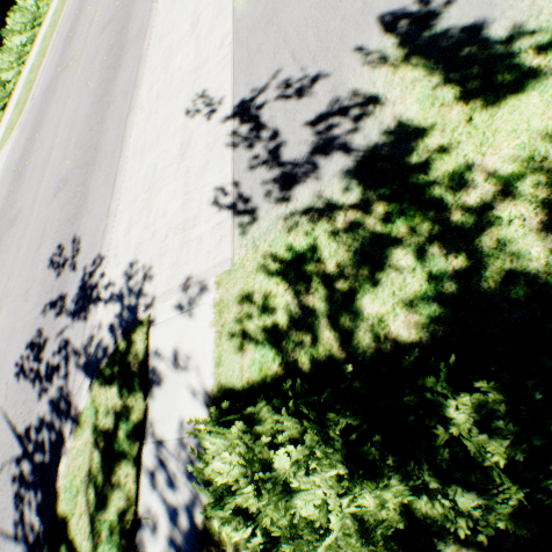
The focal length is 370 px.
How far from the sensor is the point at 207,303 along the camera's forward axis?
210 inches

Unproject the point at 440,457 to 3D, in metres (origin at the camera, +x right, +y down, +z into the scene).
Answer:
(1.13, 1.23, 2.55)

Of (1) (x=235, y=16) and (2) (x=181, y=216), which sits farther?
(1) (x=235, y=16)

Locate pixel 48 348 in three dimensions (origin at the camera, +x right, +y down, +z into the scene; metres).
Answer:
(-4.61, 1.44, 7.88)

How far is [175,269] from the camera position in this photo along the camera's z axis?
6.13 meters

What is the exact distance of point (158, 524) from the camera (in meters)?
4.53

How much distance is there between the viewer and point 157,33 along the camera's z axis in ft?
35.1

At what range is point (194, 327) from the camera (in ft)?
17.5

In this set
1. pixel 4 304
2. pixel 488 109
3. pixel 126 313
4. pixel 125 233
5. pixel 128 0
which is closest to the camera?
pixel 488 109

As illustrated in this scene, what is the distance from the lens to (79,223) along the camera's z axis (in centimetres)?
917

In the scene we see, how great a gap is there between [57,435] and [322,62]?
757 cm

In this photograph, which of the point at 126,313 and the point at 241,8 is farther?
the point at 241,8

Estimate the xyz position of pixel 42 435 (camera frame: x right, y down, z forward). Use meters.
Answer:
(-4.06, 2.76, 6.86)

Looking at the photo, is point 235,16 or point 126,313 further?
point 235,16

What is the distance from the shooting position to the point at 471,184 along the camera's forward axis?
12.0 ft

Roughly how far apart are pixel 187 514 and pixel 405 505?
2.70 meters

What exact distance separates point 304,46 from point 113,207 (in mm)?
5216

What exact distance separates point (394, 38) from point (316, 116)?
1492 mm

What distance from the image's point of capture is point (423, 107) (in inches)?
170

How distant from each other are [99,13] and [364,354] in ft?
63.3

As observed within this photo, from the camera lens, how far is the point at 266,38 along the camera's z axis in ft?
23.1

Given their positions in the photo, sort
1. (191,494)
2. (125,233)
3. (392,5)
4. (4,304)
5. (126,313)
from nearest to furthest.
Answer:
(191,494), (392,5), (126,313), (125,233), (4,304)

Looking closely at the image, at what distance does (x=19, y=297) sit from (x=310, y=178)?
339 inches
